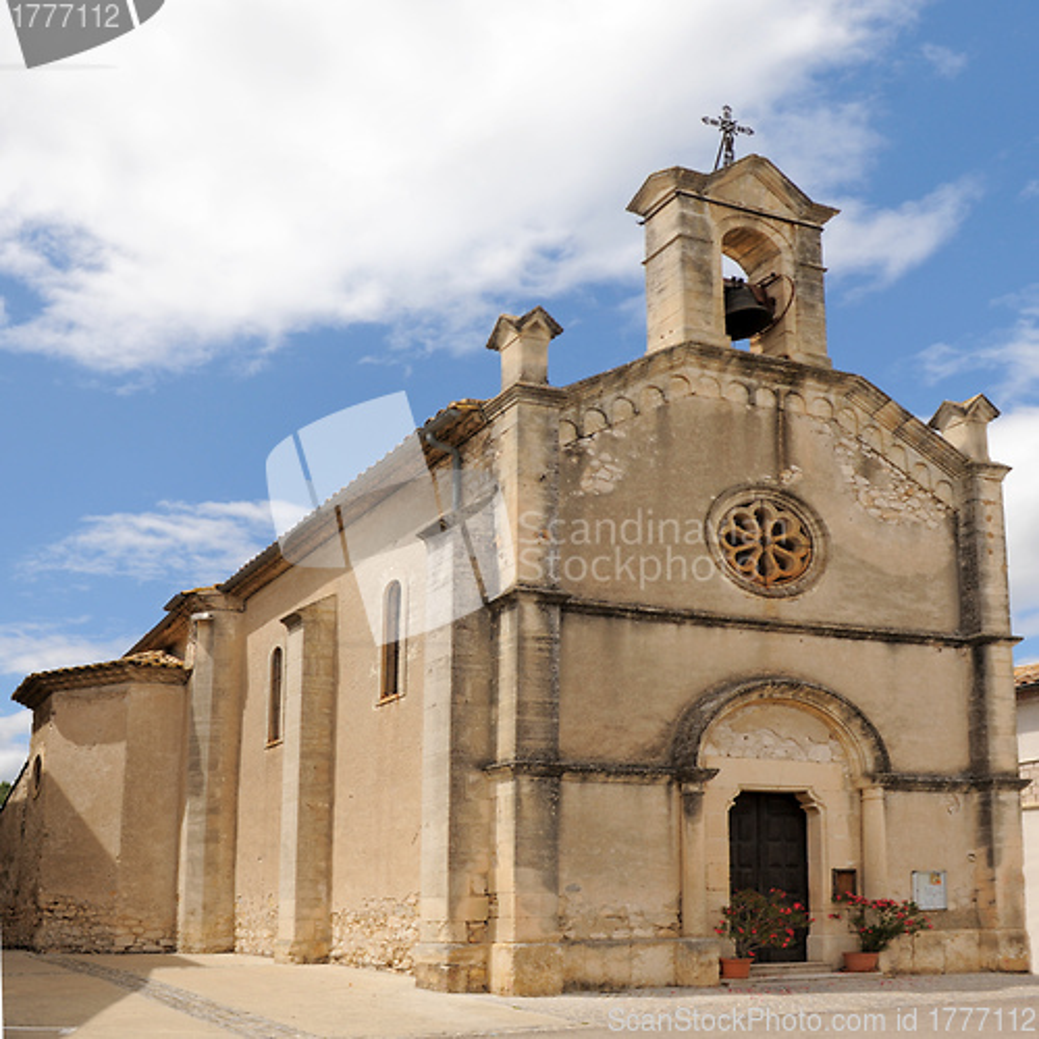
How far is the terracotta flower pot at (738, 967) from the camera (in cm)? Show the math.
Opposite edges: (720, 967), (750, 967)
True size ~ 35.6 cm
Size in pixels = 750 - 720 = 30 px
Focal length ~ 1270 px
Distance = focal length * true size / size in pixels = 1270 * 35.6 / 30 = 1507.1 cm
